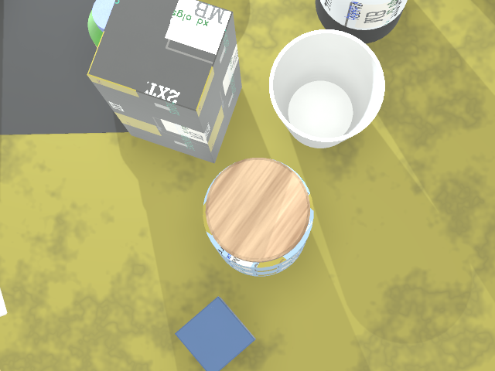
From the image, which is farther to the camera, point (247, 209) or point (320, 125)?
point (320, 125)

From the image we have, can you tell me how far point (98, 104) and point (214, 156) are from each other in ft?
0.374

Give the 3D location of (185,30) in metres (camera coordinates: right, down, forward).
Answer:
(-0.040, -0.101, 0.618)

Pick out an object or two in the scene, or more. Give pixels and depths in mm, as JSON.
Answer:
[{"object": "box", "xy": [170, 72], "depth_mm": 614}, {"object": "cup", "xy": [326, 87], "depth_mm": 811}]

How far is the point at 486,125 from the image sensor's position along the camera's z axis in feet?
2.648

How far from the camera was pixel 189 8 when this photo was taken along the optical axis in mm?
620

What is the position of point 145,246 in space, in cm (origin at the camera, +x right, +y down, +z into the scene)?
(-8.5, 5.1, 79.9)

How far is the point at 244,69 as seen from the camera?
0.819 m

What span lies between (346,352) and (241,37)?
0.283m

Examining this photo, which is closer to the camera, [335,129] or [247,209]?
[247,209]

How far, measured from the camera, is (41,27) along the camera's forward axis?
0.829 m

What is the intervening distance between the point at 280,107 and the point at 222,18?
14.6 centimetres

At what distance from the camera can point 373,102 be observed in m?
0.734

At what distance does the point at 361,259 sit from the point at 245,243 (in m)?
0.174

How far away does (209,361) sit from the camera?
74.0cm

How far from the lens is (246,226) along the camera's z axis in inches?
25.65

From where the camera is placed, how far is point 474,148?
80.5cm

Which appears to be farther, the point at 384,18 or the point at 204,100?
the point at 384,18
